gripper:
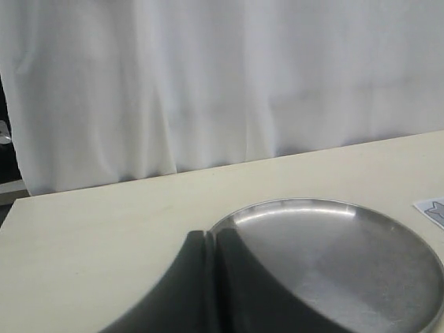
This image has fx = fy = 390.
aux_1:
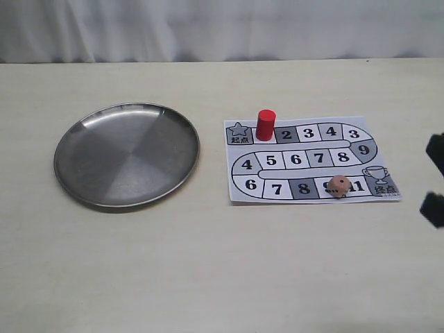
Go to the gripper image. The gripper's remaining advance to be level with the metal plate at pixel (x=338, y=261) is 10 in.
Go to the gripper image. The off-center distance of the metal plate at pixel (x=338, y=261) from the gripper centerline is 5 in right.
